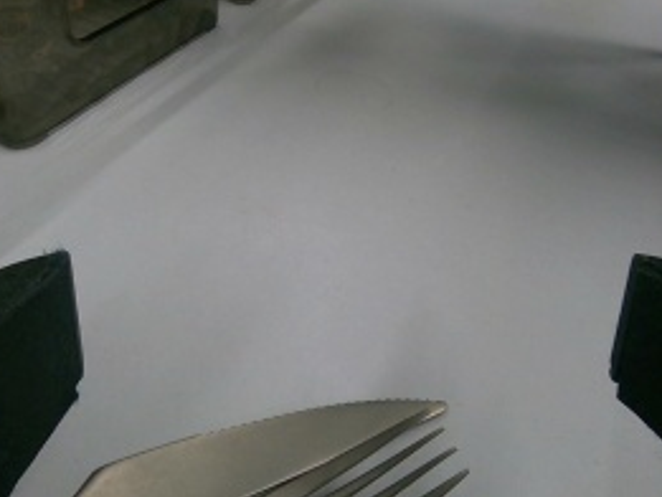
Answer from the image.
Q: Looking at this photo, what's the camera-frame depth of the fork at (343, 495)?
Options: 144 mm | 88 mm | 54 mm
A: 144 mm
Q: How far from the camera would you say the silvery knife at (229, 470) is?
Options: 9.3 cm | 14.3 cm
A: 14.3 cm
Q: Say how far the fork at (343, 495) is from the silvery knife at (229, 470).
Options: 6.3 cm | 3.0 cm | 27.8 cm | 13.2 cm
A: 3.0 cm
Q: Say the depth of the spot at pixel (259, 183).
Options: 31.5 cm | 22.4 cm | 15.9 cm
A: 22.4 cm
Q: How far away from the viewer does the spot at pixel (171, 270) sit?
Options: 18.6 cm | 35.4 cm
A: 18.6 cm
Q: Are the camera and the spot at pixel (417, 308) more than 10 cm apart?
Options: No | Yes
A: Yes
